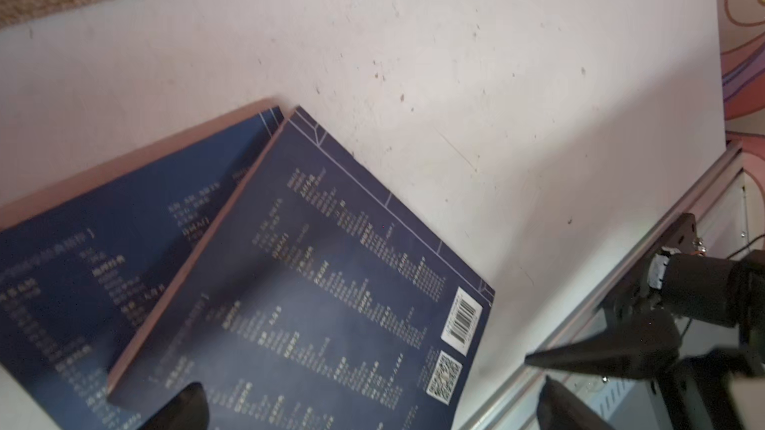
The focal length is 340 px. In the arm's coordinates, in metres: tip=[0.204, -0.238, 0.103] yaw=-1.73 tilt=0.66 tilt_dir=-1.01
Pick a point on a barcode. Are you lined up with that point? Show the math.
Barcode: at (466, 308)
Spot straight below the gripper: (291, 319)
Offset right in the image ≈ 0.122 m
Offset up in the image ≈ -0.017 m (measured in the arm's xy plane; from this camera angle, the point appears above the landing spot)
Image right, in the arm's axes = (cos(yaw), sin(yaw)) = (cos(-1.73), sin(-1.73)) = (-0.159, -0.987)
Image up, in the arm's axes = (-sin(yaw), cos(yaw)) = (0.987, -0.159)
Move = offset right × image right + offset up × image up = 0.122 × (-0.159, -0.987) + (-0.017) × (0.987, -0.159) = (-0.036, -0.118) m
New position = tip + move = (0.204, -0.238) + (-0.036, -0.118) = (0.168, -0.356) m
Distance to move = √((-0.036)² + (-0.118)²) = 0.123 m
Lined up (within 0.02 m)? 0.123 ≥ 0.02, so no
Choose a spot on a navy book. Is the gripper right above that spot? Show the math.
Navy book: at (319, 312)
Spot straight below the gripper: (291, 319)
Offset right in the image ≈ 0.015 m
Offset up in the image ≈ 0.000 m
Image right, in the arm's axes = (cos(yaw), sin(yaw)) = (cos(-1.73), sin(-1.73)) = (-0.159, -0.987)
Image up, in the arm's axes = (-sin(yaw), cos(yaw)) = (0.987, -0.159)
Move = offset right × image right + offset up × image up = 0.015 × (-0.159, -0.987) + 0.000 × (0.987, -0.159) = (-0.002, -0.015) m
New position = tip + move = (0.204, -0.238) + (-0.002, -0.015) = (0.202, -0.253) m
Distance to move = √((-0.002)² + (-0.015)²) = 0.015 m
Lined up (within 0.02 m)? 0.015 < 0.02, so yes
